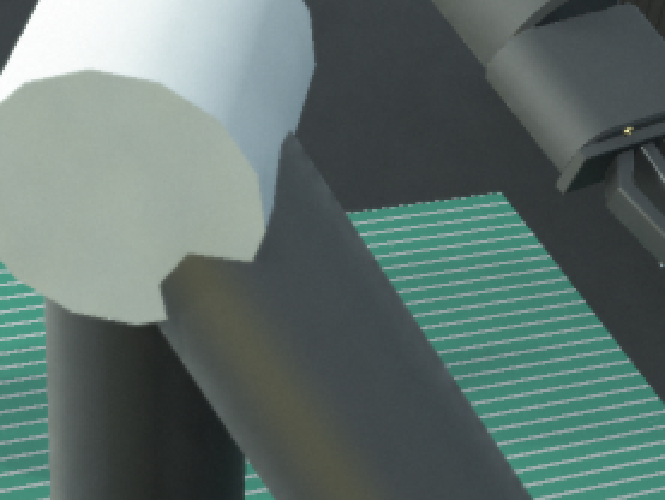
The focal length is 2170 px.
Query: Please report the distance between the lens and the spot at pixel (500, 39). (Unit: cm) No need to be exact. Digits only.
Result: 91
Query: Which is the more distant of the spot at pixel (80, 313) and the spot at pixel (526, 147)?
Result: spot at pixel (526, 147)
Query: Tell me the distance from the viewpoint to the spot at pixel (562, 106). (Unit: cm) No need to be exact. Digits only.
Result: 88
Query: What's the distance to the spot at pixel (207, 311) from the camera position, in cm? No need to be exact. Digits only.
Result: 50
